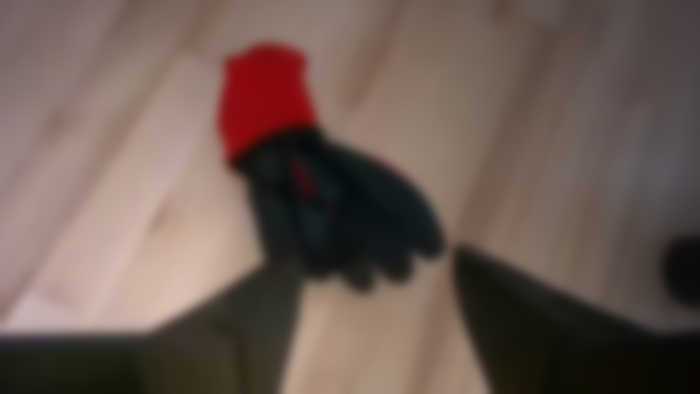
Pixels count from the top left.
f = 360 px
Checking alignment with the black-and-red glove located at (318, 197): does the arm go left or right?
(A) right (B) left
(B) left

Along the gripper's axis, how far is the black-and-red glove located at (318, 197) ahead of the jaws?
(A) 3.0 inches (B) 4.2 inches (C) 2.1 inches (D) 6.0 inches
(B) 4.2 inches

